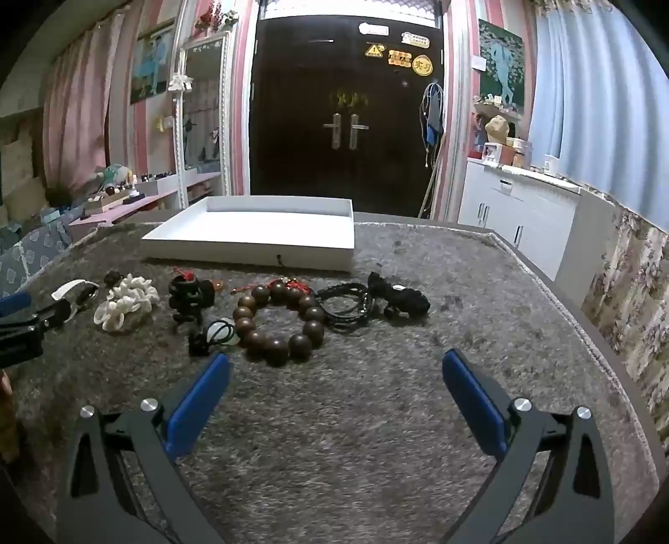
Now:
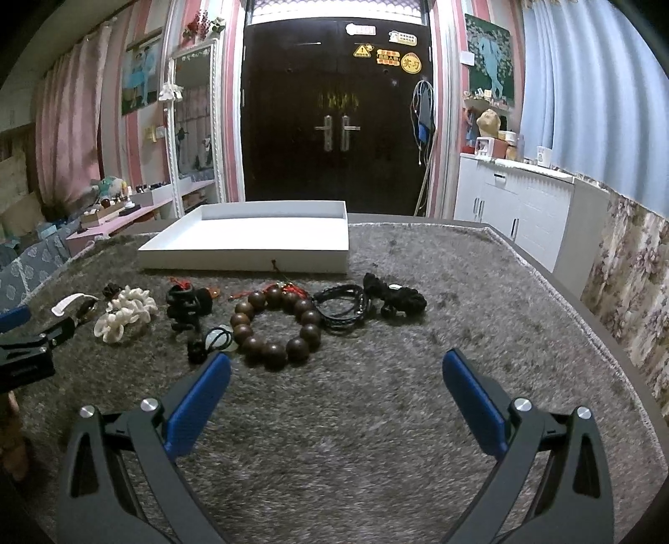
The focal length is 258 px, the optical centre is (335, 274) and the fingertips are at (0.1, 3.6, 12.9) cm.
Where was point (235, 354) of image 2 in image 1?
[236, 348]
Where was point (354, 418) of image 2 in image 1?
[355, 416]
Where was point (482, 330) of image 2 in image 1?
[484, 335]
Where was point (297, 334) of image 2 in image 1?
[300, 330]
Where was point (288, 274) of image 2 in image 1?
[293, 270]
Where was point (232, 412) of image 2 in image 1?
[232, 406]
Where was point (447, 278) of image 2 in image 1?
[451, 281]
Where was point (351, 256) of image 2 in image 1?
[356, 255]
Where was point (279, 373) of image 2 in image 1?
[281, 369]
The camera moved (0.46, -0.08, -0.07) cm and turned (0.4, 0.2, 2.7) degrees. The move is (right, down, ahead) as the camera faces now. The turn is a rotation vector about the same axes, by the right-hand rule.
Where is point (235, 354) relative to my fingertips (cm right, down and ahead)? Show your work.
Match in image 1: (236, 348)
Lens distortion: small
Corrected for the turn = (236, 348) rotated by (-0.4, -0.2, -2.7) degrees = (238, 355)
Parallax in x = 238 - 235 = 3 px, too small to triangulate
Depth by eye ~ 20.6 cm
Right of the camera ~ -8.8 cm
Down from the camera ~ 7.0 cm
Offset = (right, down, depth) - fingertips = (-8.8, 7.0, 20.6) - (0.1, 3.6, 12.9) = (-8.9, 3.4, 7.7) cm
If I closed now, would that point be between the fingertips? no
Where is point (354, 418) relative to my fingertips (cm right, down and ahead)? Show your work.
Match in image 1: (355, 416)
Lens distortion: too large to triangulate
Depth by eye ~ 15.6 cm
Right of the camera ~ 1.3 cm
Down from the camera ~ 9.8 cm
Offset = (right, down, depth) - fingertips = (1.3, 9.8, 15.6) - (0.1, 3.6, 12.9) = (1.2, 6.2, 2.7) cm
If I closed now, would that point be between the fingertips? no
